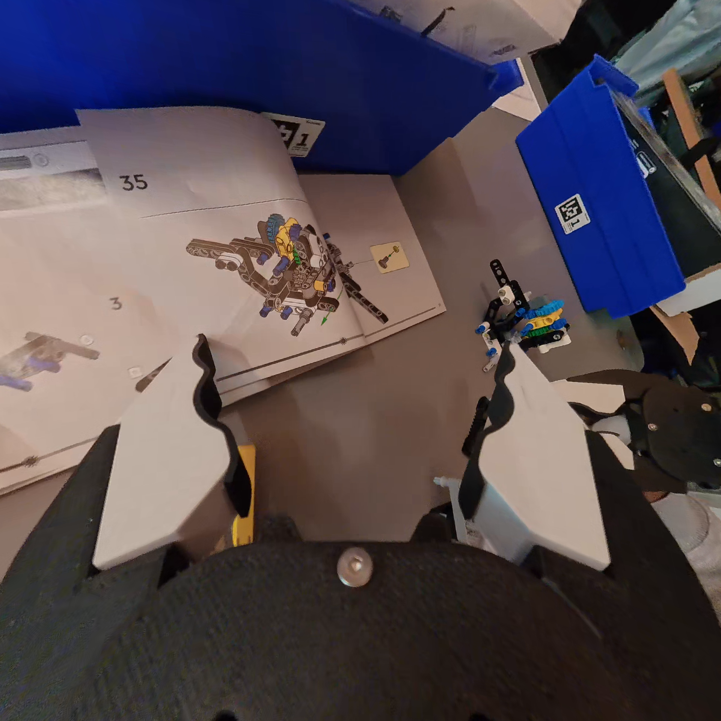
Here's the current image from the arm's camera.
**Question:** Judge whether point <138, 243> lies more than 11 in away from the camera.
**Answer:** no

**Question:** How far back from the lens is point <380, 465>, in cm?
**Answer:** approximately 20.1 cm

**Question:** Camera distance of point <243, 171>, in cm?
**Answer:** approximately 14.9 cm

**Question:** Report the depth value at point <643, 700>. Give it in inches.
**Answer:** approximately 1.5 in

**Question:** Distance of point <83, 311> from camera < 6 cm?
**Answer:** no

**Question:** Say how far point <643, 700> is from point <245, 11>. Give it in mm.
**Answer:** approximately 194 mm

